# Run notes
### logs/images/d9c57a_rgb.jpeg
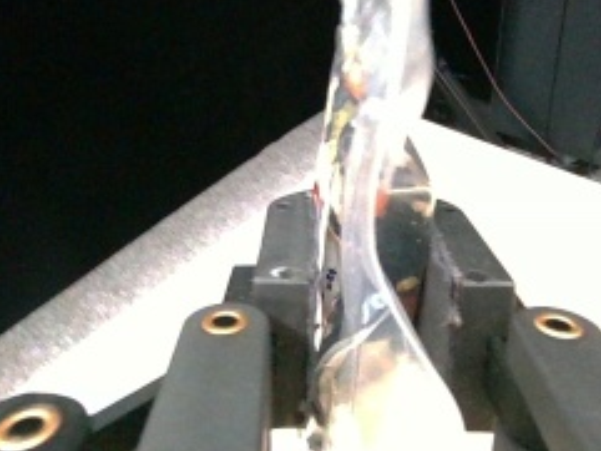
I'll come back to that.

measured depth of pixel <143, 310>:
35.5 centimetres
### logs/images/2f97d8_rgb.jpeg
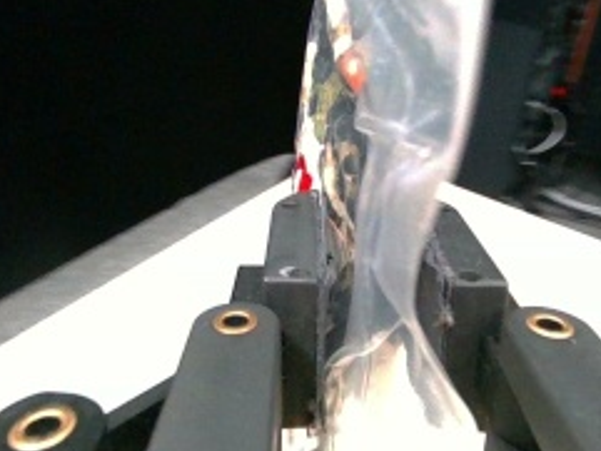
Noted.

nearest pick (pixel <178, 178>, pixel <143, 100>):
Pixel <143, 100>
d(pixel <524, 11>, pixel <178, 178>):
80.2 centimetres
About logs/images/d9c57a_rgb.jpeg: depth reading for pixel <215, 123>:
111.6 centimetres
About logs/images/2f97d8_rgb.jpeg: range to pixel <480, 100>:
121.2 centimetres
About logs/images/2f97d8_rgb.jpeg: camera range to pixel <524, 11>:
104.9 centimetres
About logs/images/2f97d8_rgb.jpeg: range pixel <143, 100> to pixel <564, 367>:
105.8 centimetres
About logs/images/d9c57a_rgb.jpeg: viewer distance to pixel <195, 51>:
99.8 centimetres
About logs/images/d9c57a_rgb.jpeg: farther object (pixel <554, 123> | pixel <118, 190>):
Pixel <554, 123>
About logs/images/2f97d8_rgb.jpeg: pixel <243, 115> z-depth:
127.0 centimetres
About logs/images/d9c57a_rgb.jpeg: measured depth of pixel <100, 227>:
103.1 centimetres
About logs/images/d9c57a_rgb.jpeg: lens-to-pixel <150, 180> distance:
106.6 centimetres
